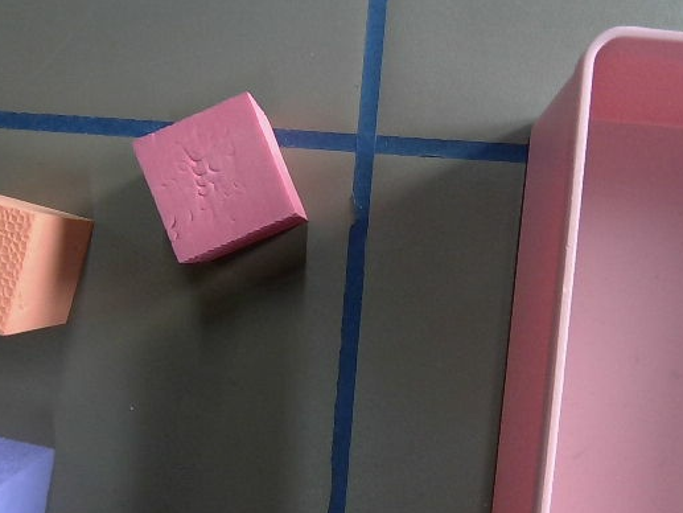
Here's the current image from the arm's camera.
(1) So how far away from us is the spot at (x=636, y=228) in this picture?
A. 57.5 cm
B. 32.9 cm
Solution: B. 32.9 cm
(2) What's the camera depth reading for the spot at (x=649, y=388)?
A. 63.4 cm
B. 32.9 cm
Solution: B. 32.9 cm
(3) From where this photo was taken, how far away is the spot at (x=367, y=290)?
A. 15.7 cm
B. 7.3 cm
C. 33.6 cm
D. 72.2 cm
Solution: C. 33.6 cm
